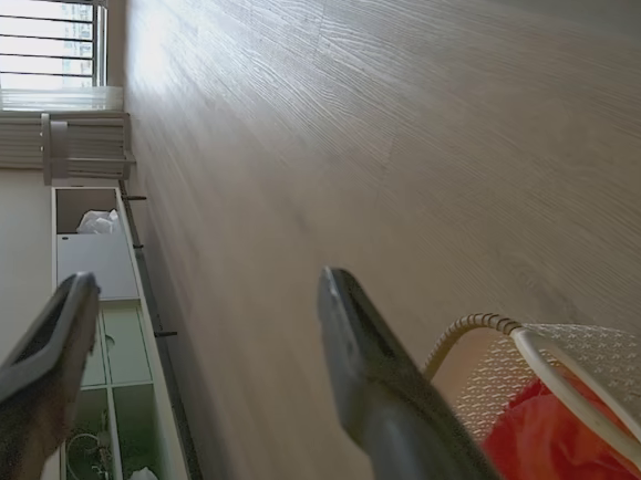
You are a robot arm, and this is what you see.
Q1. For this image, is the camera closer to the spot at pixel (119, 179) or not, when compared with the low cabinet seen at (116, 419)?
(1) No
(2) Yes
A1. 1

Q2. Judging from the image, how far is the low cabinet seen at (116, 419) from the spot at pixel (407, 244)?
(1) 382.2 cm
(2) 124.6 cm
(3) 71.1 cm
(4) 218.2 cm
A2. 2

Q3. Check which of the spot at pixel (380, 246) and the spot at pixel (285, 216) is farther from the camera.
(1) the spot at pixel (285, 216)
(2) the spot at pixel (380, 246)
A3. 1

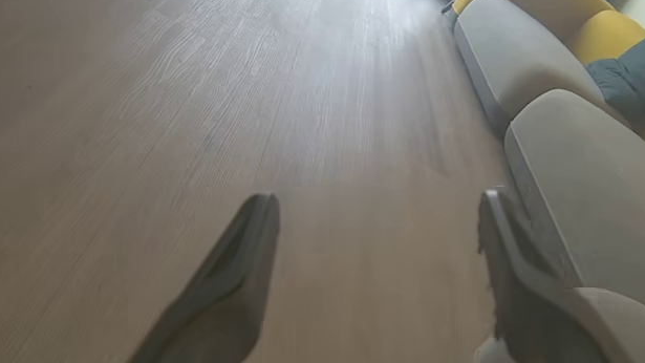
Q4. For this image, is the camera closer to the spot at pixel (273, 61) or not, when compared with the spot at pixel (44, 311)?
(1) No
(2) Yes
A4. 1

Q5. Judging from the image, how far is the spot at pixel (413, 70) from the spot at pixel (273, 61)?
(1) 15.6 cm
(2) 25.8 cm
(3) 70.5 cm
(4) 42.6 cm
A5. 3

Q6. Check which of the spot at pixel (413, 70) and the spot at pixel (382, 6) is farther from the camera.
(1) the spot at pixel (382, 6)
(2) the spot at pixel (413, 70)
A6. 1

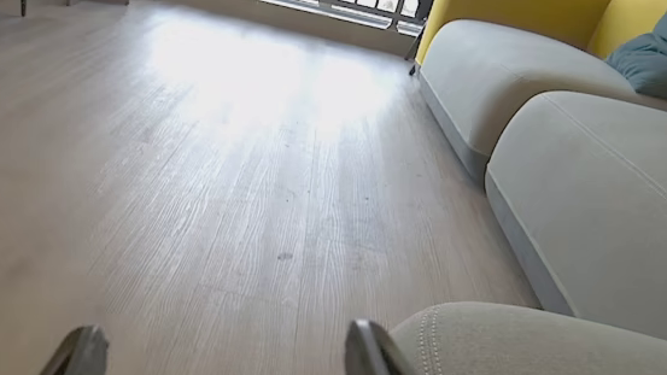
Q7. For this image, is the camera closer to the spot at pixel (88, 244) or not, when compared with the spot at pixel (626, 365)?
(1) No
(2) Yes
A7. 1

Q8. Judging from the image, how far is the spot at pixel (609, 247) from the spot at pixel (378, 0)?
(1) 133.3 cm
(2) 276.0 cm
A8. 2

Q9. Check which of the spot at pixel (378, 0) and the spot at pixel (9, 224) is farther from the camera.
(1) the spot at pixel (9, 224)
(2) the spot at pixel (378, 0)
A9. 2

